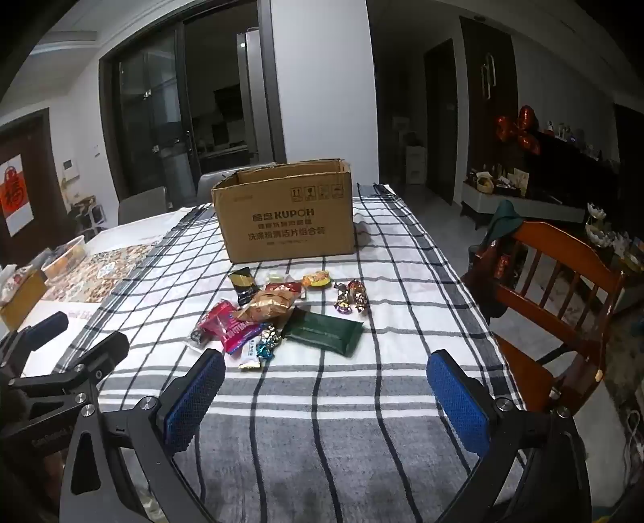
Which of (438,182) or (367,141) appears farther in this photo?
(438,182)

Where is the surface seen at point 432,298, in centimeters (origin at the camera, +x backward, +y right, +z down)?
(-33.3, 15.3, 3.1)

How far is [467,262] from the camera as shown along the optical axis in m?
1.672

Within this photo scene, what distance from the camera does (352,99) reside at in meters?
1.233

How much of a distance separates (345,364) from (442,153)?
3.276 meters

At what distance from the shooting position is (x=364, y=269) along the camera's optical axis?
0.407 meters

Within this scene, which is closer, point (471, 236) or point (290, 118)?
point (290, 118)

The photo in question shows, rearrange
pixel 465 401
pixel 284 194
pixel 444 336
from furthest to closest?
pixel 284 194
pixel 444 336
pixel 465 401

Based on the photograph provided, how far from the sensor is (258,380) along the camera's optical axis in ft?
0.817

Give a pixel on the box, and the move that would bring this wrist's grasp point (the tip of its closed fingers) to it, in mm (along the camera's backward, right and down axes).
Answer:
[285, 213], offset (-265, -67, -141)

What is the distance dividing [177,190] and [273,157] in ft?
2.873

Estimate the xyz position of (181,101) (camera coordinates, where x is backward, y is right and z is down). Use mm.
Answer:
(-1232, -1051, -1277)

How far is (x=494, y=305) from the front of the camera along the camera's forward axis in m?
0.525

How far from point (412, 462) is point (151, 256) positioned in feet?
2.273

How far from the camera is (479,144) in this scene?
75.19 inches

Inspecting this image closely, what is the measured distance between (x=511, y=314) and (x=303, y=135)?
1.671 meters

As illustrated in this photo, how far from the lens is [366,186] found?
2.668 feet

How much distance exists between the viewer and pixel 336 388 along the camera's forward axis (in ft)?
0.773
